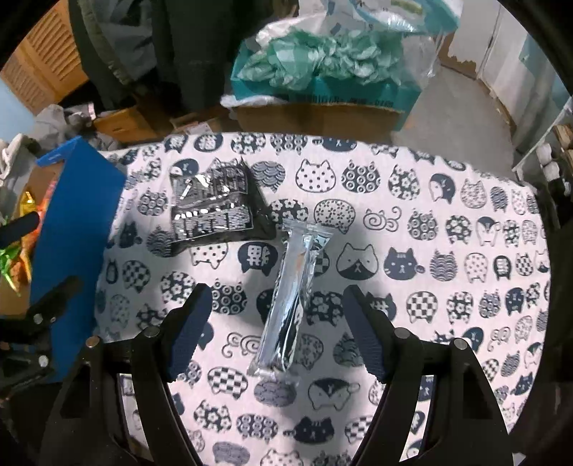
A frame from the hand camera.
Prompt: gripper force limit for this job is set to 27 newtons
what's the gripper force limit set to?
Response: 27 newtons

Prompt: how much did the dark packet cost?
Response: i can't tell the price of the dark packet from a photo.

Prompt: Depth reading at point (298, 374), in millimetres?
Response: 177

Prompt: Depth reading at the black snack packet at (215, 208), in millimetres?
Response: 203

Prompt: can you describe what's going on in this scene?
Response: two wrapped packets, one dark and wide and one slim and silvery, lie on a white cloth printed with black and grey cat faces. black gripper fingers reach in from the bottom, and a blue box with colourful things inside sits at the left. behind the cloth there's a teal box with crumpled green material and some clear plastic.

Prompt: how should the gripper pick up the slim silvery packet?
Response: gently, across its narrow width

